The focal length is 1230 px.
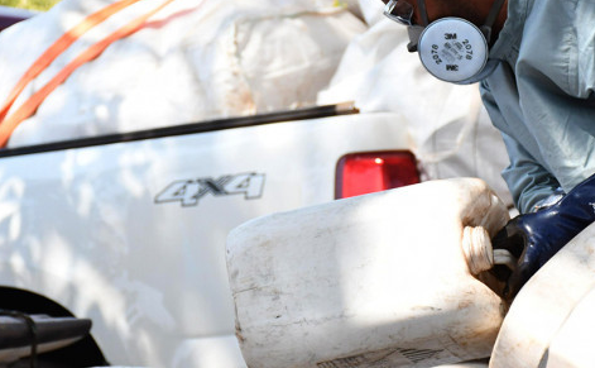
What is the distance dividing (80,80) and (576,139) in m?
2.63

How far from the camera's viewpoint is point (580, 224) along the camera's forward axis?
240 cm

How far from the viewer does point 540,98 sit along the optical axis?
2.60m

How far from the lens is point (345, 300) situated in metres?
2.38

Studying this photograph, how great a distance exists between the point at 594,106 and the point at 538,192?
0.34 meters

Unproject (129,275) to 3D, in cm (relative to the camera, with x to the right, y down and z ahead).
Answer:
(-58, 31, 421)

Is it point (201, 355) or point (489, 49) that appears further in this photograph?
point (201, 355)

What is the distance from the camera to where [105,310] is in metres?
4.25

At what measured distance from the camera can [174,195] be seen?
4.11 metres

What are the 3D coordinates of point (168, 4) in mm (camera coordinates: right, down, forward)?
(-523, -729, 4975)

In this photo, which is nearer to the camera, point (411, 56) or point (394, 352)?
point (394, 352)

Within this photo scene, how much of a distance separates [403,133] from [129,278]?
42.0 inches

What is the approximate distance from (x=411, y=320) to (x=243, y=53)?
7.99 ft

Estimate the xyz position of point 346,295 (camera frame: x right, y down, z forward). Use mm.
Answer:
(95, 214, 2377)

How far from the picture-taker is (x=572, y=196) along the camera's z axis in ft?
7.97

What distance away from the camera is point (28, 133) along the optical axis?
472 centimetres

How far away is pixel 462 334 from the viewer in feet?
7.73

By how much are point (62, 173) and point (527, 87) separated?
7.10 feet

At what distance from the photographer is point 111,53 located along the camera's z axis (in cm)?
480

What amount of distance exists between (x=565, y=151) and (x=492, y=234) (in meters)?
0.23

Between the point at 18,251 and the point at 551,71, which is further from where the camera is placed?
the point at 18,251
